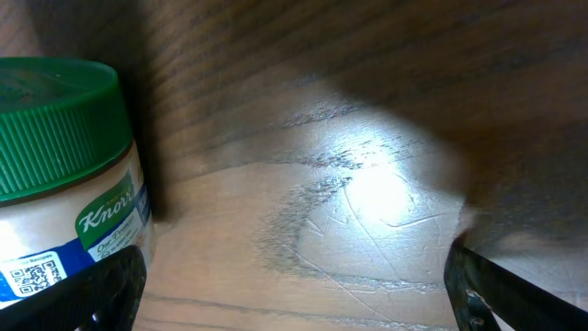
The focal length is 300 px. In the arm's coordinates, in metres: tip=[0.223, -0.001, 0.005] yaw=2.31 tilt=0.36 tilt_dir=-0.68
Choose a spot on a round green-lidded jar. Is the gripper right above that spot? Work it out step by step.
Round green-lidded jar: pixel (76, 211)
Where the gripper would land: (310, 232)
Gap right in the picture ≈ -0.057 m
Gap up in the picture ≈ 0.024 m
Picture right, in the arm's axes = (cos(yaw), sin(yaw)) = (cos(2.31), sin(2.31)) = (-0.674, 0.739)
Picture up, in the arm's axes = (-sin(yaw), cos(yaw)) = (-0.739, -0.674)
Move = gap right × picture right + gap up × picture up = -0.057 × (-0.674, 0.739) + 0.024 × (-0.739, -0.674) = (0.021, -0.058) m
Goal = tip + move = (0.223, -0.001) + (0.021, -0.058) = (0.244, -0.059) m
Length of the move = √(0.021² + (-0.058)²) = 0.062 m
Lined up (within 0.02 m)? 0.062 ≥ 0.02, so no
